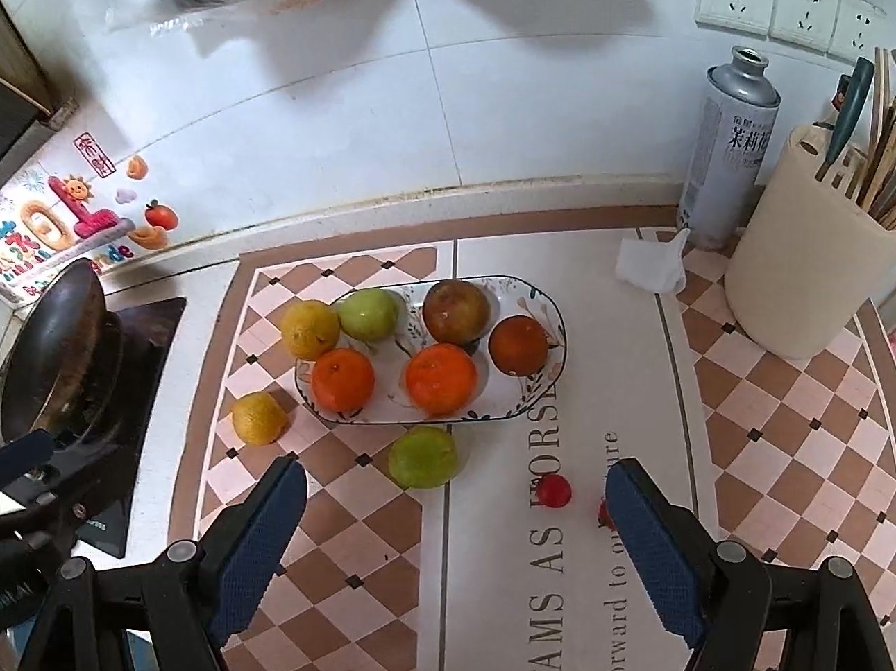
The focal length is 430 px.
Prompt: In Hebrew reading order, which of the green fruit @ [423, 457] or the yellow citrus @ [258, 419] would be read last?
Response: the yellow citrus

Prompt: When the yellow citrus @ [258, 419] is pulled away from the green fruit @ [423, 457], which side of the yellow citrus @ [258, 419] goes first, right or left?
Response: left

